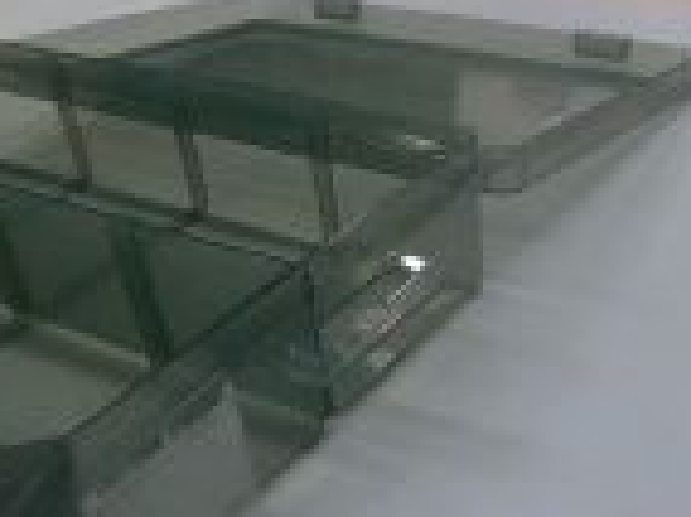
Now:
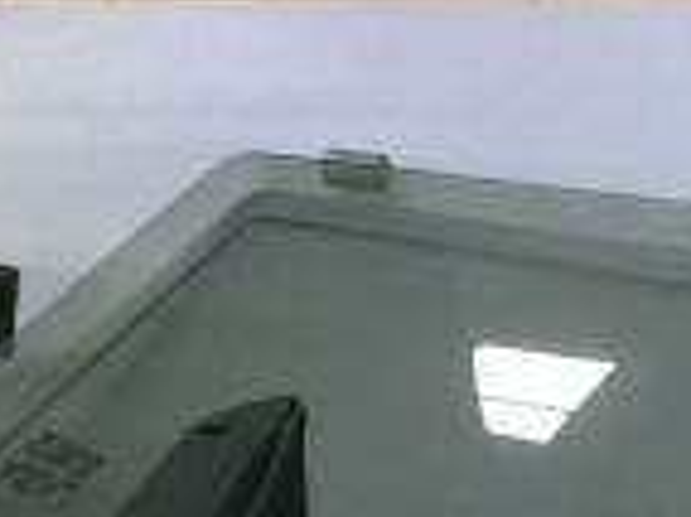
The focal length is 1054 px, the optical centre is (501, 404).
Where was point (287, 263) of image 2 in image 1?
[283, 41]
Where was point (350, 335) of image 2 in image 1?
[326, 68]
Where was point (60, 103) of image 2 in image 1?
out of view
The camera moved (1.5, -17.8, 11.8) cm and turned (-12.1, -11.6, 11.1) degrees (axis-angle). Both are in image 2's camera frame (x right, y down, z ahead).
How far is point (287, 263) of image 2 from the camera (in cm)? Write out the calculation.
In image 1: (283, 41)
Lens distortion: small
Without the rotation = (283, 41) rotated by (12.1, 11.6, -11.1) degrees = (396, -182)
Parallax in y = -182 − 263 = -445 px
Pixels from centre = -182 − 404 = -586 px
Depth = (focal length × move down − pixels from centre × move ahead) ÷ parallax = (1054 × (-17.8) − (-586) × 11.8) ÷ (-445) = (-18761.2 − (-6914.8)) ÷ (-445) = -11846.4 ÷ (-445) = 26.6 cm
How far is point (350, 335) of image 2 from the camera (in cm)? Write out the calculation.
In image 1: (326, 68)
Lens distortion: small
Without the rotation = (326, 68) rotated by (12.1, 11.6, -11.1) degrees = (446, -165)
Parallax in y = -165 − 335 = -500 px
Pixels from centre = -165 − 404 = -569 px
Depth = (focal length × move down − pixels from centre × move ahead) ÷ parallax = (1054 × (-17.8) − (-569) × 11.8) ÷ (-500) = (-18761.2 − (-6714.2)) ÷ (-500) = -12047 ÷ (-500) = 24.1 cm
